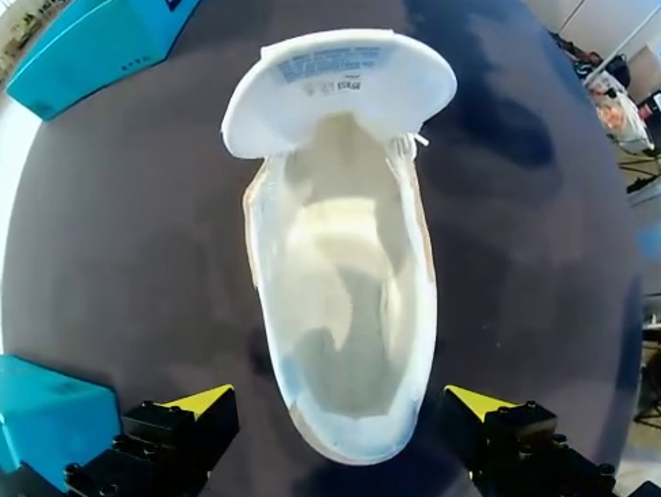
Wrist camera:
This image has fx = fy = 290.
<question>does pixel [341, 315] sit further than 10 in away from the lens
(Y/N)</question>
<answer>N</answer>
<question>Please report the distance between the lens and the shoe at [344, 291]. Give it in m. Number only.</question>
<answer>0.209</answer>
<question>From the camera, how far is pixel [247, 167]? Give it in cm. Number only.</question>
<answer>24.1</answer>
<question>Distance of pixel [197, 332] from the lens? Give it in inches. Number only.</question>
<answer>8.3</answer>
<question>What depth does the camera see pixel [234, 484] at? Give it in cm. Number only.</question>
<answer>18.0</answer>
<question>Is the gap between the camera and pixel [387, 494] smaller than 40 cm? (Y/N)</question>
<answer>Y</answer>
